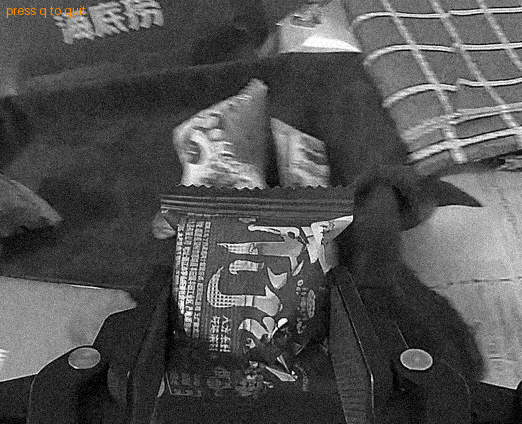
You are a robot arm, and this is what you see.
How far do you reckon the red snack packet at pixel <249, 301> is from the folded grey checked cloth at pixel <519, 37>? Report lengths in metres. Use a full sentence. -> Going straight from the red snack packet at pixel <249, 301> to the folded grey checked cloth at pixel <519, 37> covers 0.300 m.
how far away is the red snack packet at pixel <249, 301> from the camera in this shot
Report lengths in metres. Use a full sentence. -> Relative to the camera, the red snack packet at pixel <249, 301> sits at a depth of 0.106 m.
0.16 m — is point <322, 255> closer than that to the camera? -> Yes
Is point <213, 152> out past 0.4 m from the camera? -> No
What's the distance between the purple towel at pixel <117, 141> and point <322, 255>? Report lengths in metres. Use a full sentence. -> From the purple towel at pixel <117, 141> to point <322, 255> it is 0.258 m.
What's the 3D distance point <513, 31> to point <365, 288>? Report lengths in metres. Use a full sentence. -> The Euclidean distance from point <513, 31> to point <365, 288> measures 0.253 m.
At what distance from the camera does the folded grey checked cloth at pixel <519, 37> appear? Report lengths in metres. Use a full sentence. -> The camera sees the folded grey checked cloth at pixel <519, 37> at a depth of 0.266 m.
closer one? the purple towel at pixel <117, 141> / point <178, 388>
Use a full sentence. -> Between the purple towel at pixel <117, 141> and point <178, 388>, the one more in the foreground is point <178, 388>.
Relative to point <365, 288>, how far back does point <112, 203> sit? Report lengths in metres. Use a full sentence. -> Depth-wise, point <112, 203> exceeds point <365, 288> by 0.113 m.
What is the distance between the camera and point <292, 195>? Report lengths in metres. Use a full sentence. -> The camera sees point <292, 195> at a depth of 0.118 m.
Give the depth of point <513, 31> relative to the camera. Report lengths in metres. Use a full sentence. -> The estimated depth of point <513, 31> from the camera is 0.269 m.
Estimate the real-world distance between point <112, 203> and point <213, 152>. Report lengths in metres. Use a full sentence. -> Between point <112, 203> and point <213, 152>, the distance is 0.104 m.
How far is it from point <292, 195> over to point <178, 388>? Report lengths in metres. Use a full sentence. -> The direct distance between point <292, 195> and point <178, 388> works out to 0.061 m.
